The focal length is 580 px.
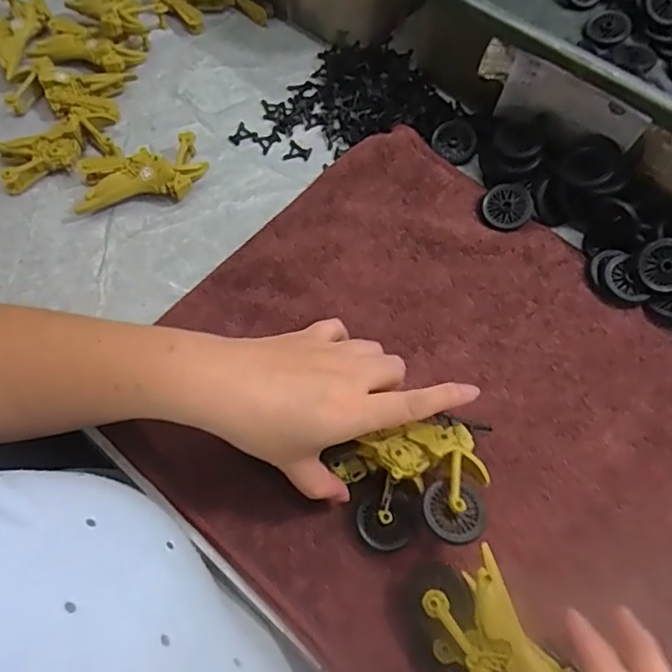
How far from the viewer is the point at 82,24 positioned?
55.2cm

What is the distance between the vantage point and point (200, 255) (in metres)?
0.447

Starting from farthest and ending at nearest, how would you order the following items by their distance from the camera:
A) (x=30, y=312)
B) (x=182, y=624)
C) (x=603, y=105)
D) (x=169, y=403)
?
(x=603, y=105), (x=30, y=312), (x=169, y=403), (x=182, y=624)

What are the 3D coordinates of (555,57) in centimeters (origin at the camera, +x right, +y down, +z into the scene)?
(15.2, -19.4, 41.3)

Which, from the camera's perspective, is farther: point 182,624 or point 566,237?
point 566,237

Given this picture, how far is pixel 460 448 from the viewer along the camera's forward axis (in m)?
0.351

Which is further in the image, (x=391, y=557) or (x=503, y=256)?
(x=503, y=256)

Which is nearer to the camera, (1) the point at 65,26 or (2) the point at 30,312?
(2) the point at 30,312

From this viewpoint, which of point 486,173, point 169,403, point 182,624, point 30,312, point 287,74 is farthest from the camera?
point 287,74

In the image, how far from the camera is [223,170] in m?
0.486

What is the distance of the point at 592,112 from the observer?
44.1cm

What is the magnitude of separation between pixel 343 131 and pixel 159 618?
0.395 m

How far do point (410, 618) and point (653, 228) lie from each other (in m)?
0.319

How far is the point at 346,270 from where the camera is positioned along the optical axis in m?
0.440

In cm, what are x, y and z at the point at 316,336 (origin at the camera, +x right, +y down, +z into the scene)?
(-1.2, 0.0, 35.4)

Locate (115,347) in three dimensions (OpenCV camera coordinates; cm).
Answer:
(-11.9, 0.6, 30.4)

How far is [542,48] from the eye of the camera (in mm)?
417

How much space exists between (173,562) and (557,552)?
23.7cm

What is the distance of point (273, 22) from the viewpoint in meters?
0.555

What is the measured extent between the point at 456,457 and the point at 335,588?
0.109 m

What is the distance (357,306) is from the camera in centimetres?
43.3

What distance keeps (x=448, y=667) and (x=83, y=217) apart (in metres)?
0.410

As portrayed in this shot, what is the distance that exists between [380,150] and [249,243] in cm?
13.5
